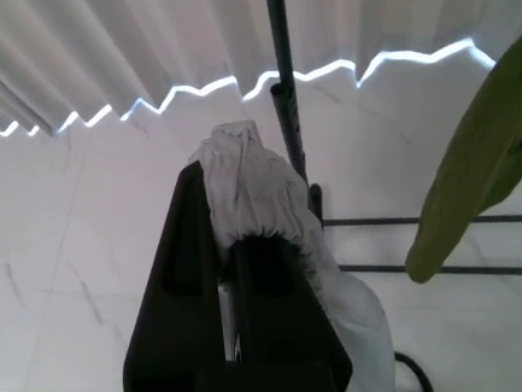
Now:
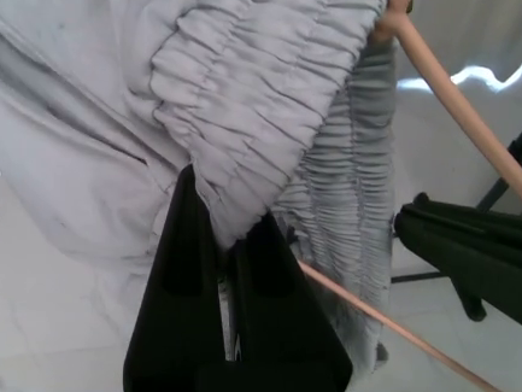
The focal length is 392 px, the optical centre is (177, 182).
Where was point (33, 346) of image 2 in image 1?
[128, 287]
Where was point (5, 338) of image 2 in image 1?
[103, 275]
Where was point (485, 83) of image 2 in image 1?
out of view
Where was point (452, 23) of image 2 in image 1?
out of view
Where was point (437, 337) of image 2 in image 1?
out of view
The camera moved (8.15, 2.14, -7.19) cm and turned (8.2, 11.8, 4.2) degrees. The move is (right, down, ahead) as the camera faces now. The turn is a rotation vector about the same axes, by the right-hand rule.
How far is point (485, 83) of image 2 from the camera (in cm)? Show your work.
Same point in image 1: out of view, so can't triangulate
Depth by eye ≈ 150.1 cm
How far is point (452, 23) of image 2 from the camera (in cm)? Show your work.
Same point in image 1: out of view, so can't triangulate
Depth by eye ≈ 129.8 cm
